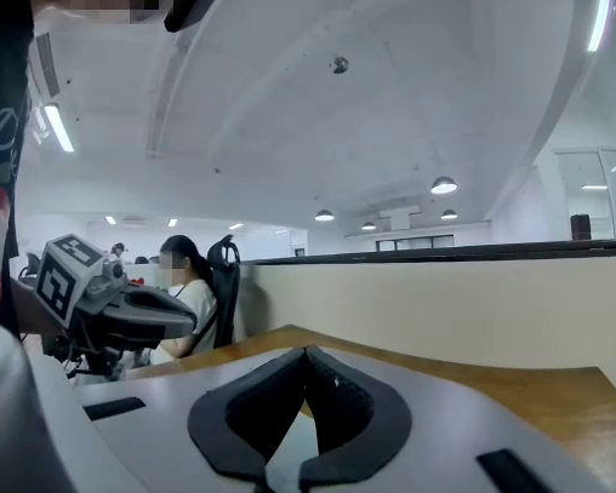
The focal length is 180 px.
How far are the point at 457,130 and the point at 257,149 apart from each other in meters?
3.830

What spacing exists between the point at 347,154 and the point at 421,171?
1.881 metres

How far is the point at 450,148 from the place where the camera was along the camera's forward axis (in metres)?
2.928

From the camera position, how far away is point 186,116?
237.0cm

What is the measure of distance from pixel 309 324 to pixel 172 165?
14.705 feet

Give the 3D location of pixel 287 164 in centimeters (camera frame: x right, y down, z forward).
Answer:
(-45.0, -188.7, 400.0)

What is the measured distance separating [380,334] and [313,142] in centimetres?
365.0

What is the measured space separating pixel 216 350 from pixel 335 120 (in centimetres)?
345.7

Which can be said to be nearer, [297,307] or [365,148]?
[297,307]

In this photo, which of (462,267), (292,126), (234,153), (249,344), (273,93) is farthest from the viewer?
(234,153)

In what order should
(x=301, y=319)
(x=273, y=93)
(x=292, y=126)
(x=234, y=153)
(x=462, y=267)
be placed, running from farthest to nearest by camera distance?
(x=234, y=153), (x=292, y=126), (x=273, y=93), (x=301, y=319), (x=462, y=267)

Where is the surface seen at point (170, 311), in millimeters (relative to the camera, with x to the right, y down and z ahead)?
(-154, 72, 168)

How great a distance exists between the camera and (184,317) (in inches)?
6.65

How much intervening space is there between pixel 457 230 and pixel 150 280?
23.458ft

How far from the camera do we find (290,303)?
728 millimetres

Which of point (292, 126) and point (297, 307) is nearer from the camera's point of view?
point (297, 307)

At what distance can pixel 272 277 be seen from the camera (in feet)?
2.692

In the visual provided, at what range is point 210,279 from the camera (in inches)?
34.95

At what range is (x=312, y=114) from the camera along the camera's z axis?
2.674m

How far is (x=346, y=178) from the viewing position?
4515 millimetres

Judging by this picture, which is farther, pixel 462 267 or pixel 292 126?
pixel 292 126

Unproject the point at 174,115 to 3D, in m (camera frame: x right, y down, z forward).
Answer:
(-2.176, -2.192, 2.264)

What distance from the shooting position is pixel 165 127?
2.443 metres
